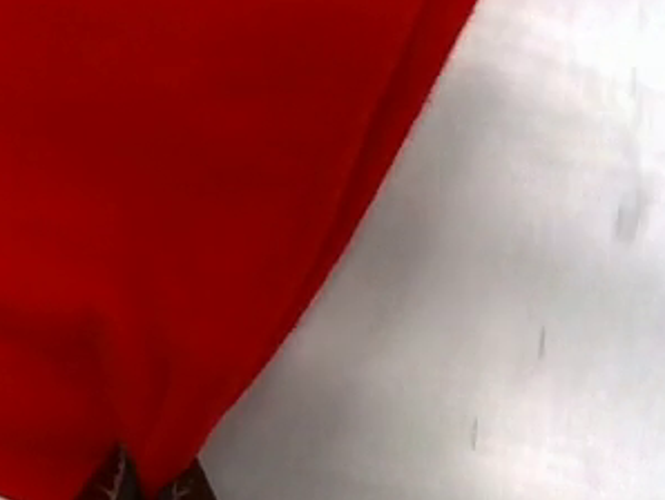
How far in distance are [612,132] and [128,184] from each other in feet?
0.231

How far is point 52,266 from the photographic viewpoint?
134mm

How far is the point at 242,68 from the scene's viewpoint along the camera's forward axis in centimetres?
12.9

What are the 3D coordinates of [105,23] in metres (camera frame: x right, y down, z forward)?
(-0.033, -0.033, 0.130)

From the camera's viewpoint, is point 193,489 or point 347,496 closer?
point 193,489

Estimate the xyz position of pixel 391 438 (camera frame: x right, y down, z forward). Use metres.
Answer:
(0.009, 0.031, 0.142)

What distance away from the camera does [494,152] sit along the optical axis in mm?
137

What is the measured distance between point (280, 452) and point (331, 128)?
0.053 meters

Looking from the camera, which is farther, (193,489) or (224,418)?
(224,418)

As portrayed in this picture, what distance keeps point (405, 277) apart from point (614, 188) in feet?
0.105

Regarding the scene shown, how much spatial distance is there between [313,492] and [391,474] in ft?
0.044

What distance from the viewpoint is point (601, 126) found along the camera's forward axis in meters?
0.135

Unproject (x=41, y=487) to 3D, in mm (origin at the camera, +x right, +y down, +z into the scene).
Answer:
(-50, 41, 142)

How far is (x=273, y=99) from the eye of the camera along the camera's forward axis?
0.425 feet

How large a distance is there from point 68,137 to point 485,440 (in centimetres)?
8.1

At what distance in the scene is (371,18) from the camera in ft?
0.421

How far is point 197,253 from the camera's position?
13.3 cm

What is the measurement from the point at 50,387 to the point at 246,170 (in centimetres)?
4.7

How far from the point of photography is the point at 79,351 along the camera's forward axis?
0.135m

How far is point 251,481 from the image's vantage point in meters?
0.145
